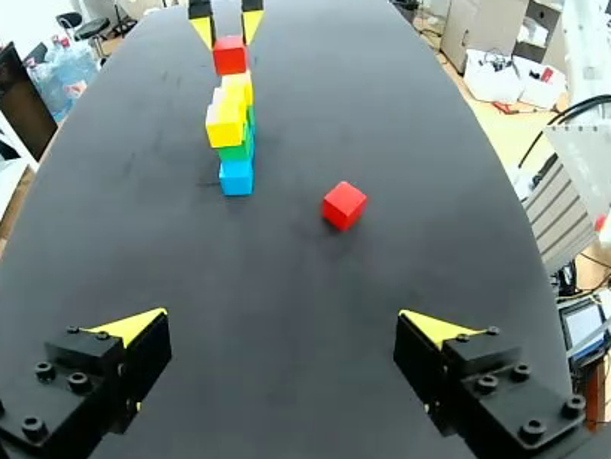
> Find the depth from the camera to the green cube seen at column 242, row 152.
312 mm
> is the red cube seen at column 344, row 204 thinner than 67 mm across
yes
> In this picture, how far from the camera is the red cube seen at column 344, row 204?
291 mm
